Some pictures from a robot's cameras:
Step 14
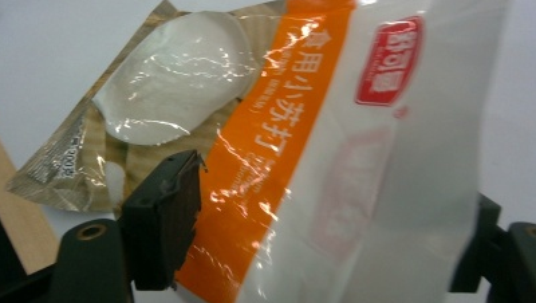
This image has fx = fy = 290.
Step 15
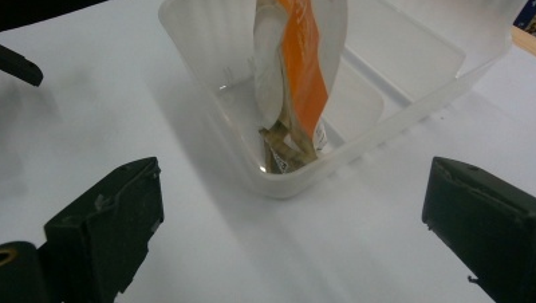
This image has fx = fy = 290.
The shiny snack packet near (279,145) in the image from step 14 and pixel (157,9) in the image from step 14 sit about 178mm from each other.
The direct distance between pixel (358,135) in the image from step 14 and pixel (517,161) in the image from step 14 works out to 93mm.
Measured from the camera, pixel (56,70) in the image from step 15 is 300mm away.
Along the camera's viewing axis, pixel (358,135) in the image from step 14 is 107mm out.
